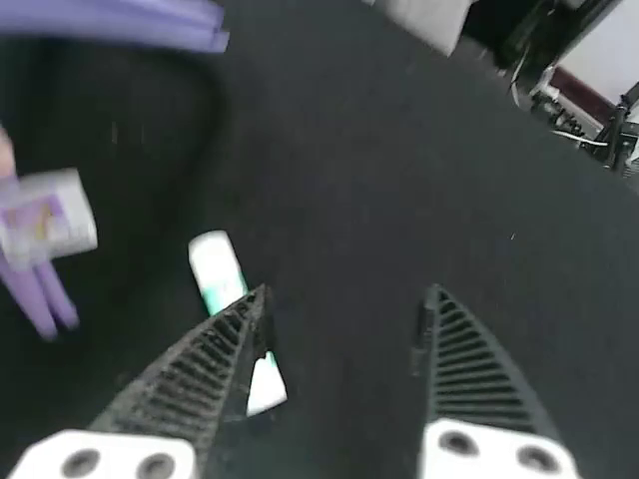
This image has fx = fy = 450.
**Depth ordering question: point (425, 172) in front of point (319, 428) relative to the camera?**
No.

**Seen from the camera, which is farther off, point (274, 134) or point (340, 333)?**
point (274, 134)

**What's the 3D distance point (425, 172) to point (296, 134)? In cm, please. A rough figure will do.**
9

**Work out how far point (296, 134) is from the camera's viewpoint. In cm, please. A rough figure will do.**
28

**What's the distance to point (299, 248) from the camera position? In cm, please. A rough figure will do.**
25

**How far off is point (571, 124) from whoever took this picture? In cm, please. A rough figure will do.**
147

**How far is point (274, 134) from point (571, 124)? In cm, please. A rough figure will do.**
150

**Quick check: how far is point (319, 428) from point (340, 333)? In cm, please. A rough figure will do.**
5

